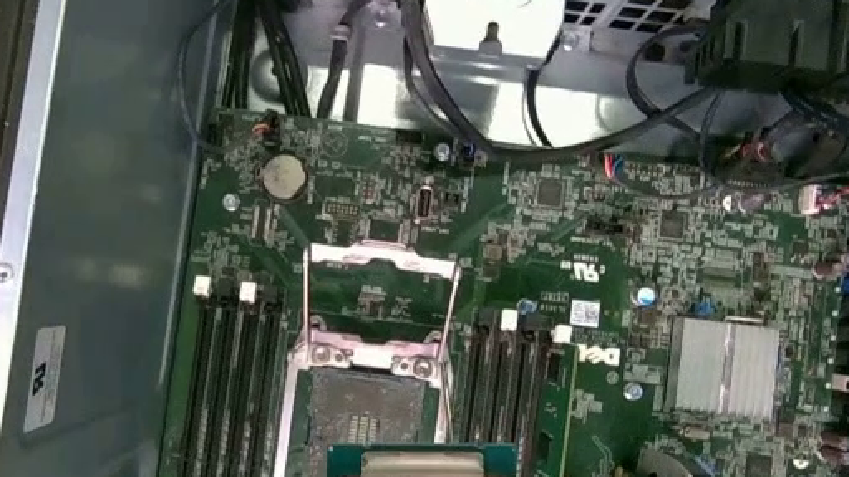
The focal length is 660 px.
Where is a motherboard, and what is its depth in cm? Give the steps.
Location: (392, 287)
Edge pixels: (174, 351), (827, 423)
Size in the image = sqrt((827 - 174)**2 + (423 - 351)**2) = 657 px
Actual size ~ 30.2 cm
Distance from the camera = focal length * actual size / size in the image = 660 * 30.2 / 657 = 30.3 cm
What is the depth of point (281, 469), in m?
0.30
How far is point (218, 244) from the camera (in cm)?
30.5
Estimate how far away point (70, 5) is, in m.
0.16
